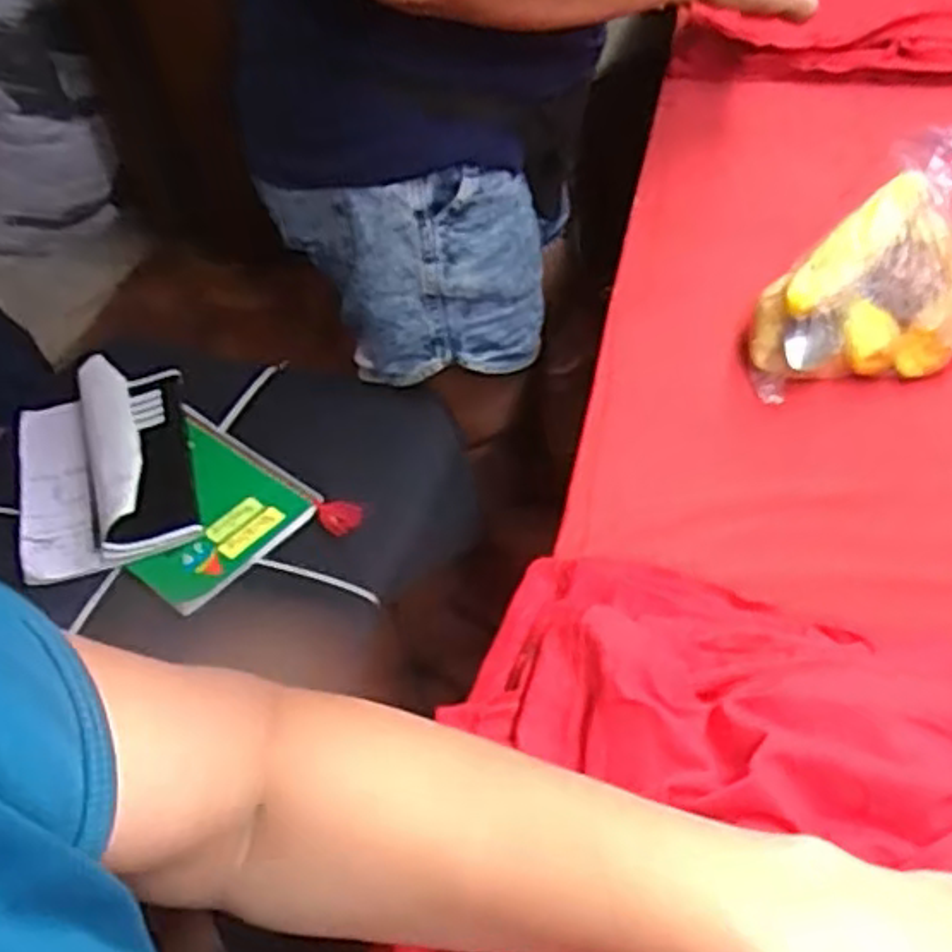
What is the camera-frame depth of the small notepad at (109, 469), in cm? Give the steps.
Edge pixels: (100, 353), (100, 573)
True span across the view ≈ 19.0 cm
Apparent span = 573 - 353 = 220 px
Focal length ≈ 960 px
Distance from the camera = focal length * true span / apparent span = 960 * 19.0 / 220 = 82.9 cm
